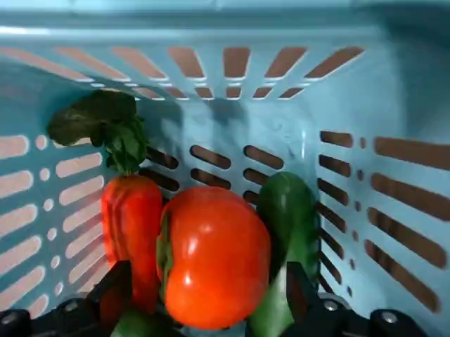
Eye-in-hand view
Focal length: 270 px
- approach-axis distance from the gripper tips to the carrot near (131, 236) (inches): 1.0
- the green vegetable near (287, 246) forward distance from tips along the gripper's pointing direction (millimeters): 27
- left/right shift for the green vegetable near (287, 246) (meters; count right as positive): 0.050
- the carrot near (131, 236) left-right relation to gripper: left
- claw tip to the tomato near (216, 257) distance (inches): 0.4
